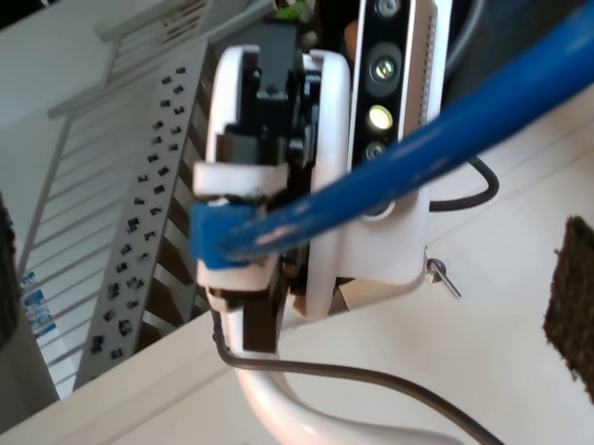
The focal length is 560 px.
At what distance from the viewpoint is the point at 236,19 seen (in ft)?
7.790

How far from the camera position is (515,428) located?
4.002 ft

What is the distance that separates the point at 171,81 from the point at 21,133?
787 mm

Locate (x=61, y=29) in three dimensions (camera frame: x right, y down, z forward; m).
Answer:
(-1.202, -0.951, 2.828)

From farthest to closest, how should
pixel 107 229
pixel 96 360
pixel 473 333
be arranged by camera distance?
pixel 107 229 > pixel 96 360 > pixel 473 333

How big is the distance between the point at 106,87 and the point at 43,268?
86.9cm

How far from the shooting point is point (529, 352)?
50.14 inches

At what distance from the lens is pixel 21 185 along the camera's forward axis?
254.1 centimetres

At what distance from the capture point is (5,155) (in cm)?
262.3

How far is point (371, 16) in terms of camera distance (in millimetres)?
195

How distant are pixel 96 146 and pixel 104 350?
1.025 metres

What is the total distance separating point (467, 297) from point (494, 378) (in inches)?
7.72

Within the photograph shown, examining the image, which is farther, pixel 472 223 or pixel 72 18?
pixel 72 18

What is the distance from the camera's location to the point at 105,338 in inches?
74.87

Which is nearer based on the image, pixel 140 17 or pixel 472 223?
pixel 472 223

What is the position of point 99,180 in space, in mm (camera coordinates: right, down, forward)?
(-883, -174, 2461)

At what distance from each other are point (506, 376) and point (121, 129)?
193.1cm

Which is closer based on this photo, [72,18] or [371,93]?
[371,93]

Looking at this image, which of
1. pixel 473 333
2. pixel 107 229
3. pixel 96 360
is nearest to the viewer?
pixel 473 333

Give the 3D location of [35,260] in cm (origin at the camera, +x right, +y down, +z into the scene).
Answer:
(-111.0, 16.5, 236.0)

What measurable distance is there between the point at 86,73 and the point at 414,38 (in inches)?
109.95

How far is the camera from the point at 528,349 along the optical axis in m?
1.277

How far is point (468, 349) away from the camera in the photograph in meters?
1.304
